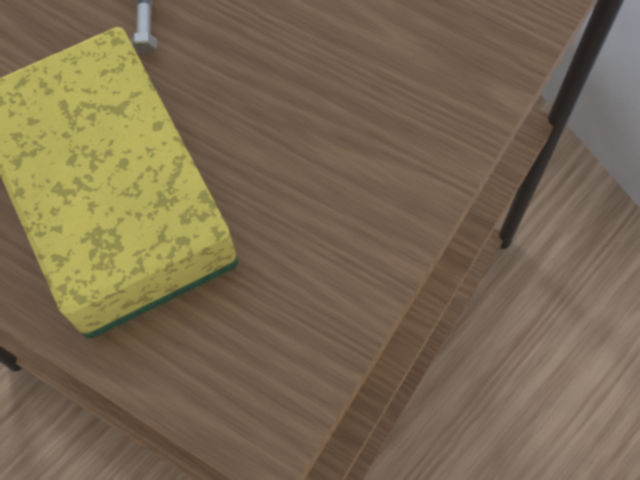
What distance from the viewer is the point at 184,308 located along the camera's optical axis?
1.130 feet

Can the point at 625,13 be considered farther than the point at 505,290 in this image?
No

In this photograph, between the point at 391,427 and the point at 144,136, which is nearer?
the point at 144,136

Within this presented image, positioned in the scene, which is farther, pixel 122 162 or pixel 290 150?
pixel 290 150

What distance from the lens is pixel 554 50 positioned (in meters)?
0.380

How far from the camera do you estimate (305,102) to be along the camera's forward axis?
1.227 ft

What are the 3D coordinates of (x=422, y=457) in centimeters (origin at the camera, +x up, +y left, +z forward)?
(-16.9, -8.0, 73.3)

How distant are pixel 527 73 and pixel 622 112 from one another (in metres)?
0.402

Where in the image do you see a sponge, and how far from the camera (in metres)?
[106,185], 0.326 metres

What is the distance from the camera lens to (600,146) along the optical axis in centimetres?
80.4

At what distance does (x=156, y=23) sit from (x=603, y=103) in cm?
47.7

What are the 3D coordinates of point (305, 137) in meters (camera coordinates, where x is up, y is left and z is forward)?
(0.040, 0.006, 0.368)

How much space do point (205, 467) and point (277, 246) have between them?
8.42 inches

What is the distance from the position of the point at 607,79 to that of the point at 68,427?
0.505 metres

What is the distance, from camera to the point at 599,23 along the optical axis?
48.6 centimetres

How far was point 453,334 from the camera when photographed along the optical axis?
0.768 m

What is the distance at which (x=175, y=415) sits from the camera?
330 mm

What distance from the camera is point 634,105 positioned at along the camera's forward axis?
0.725 metres
